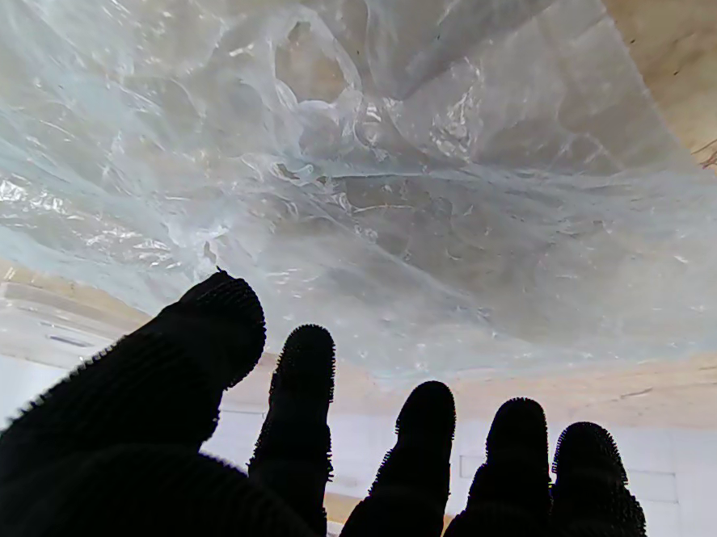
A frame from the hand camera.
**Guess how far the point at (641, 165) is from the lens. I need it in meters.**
About 0.098 meters.

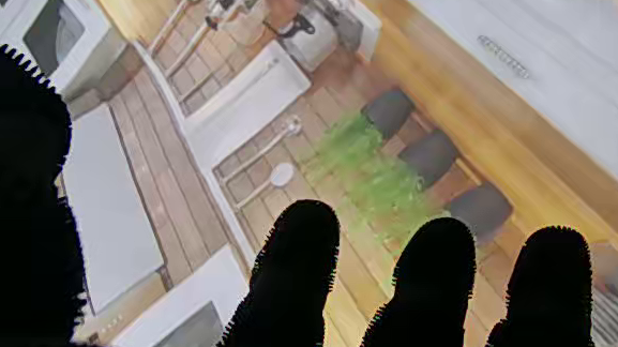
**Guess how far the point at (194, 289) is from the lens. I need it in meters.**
About 0.671 meters.

